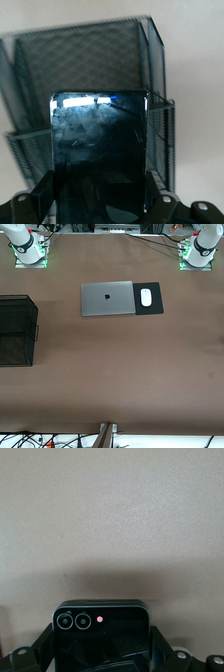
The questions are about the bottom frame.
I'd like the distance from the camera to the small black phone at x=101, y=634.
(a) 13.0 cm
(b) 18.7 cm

(a) 13.0 cm

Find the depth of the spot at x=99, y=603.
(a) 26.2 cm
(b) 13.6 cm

(b) 13.6 cm

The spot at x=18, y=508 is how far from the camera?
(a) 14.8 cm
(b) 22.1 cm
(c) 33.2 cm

(a) 14.8 cm

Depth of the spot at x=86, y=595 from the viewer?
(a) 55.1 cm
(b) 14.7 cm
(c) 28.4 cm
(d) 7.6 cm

(b) 14.7 cm

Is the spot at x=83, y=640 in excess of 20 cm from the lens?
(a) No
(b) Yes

(a) No

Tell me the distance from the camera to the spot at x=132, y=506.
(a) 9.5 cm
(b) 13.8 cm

(b) 13.8 cm

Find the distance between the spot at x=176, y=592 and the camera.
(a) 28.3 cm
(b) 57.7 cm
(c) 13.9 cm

(c) 13.9 cm

